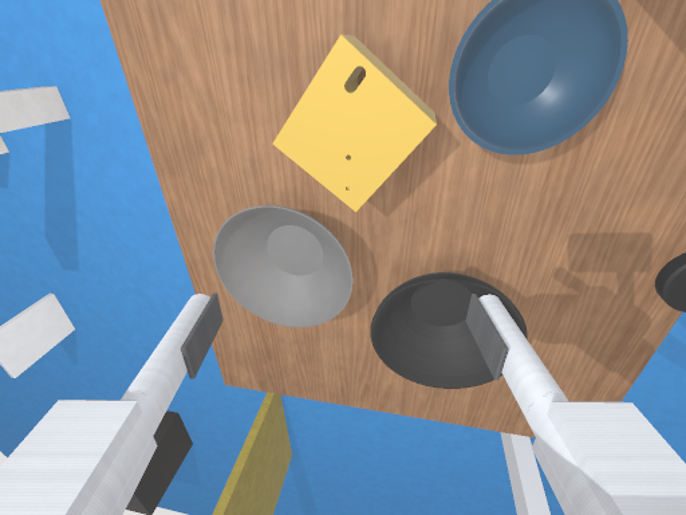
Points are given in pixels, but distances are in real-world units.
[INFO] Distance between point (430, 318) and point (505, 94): 33.0 cm
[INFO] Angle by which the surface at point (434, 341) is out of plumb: 44°
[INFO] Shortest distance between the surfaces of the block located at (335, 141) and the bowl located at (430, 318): 11.5 cm
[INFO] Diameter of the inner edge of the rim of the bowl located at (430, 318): 19.9 cm
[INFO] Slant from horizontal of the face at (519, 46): 0°
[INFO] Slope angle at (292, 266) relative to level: 1°
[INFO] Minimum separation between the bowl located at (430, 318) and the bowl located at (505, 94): 14.7 cm
